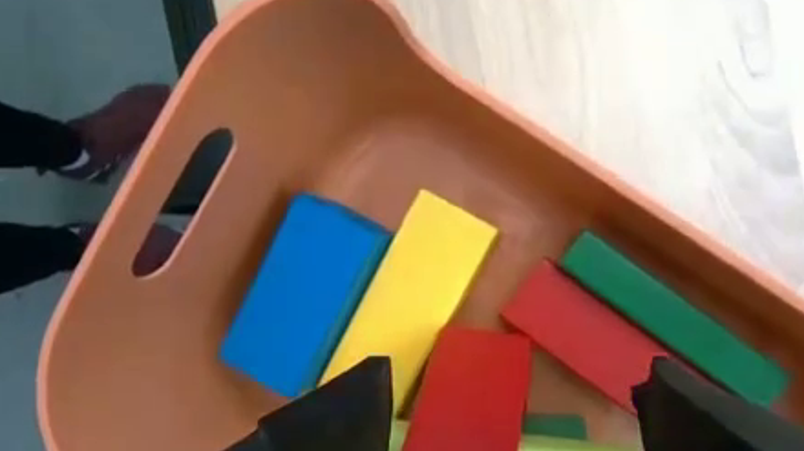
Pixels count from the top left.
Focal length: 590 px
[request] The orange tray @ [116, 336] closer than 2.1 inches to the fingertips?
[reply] Nope.
